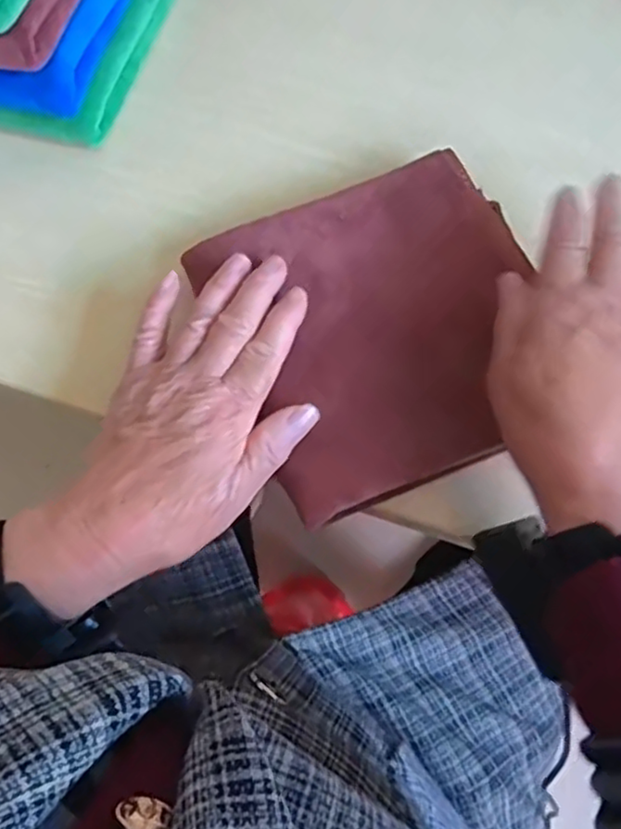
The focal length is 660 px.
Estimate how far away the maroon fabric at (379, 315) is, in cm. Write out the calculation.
Endpoints: (274, 387), (533, 270)
Actual size ~ 14.8 cm
Apparent size = sqrt((533 - 274)**2 + (387 - 270)**2) = 284 px
Depth = focal length * actual size / apparent size = 660 * 14.8 / 284 = 34.4 cm
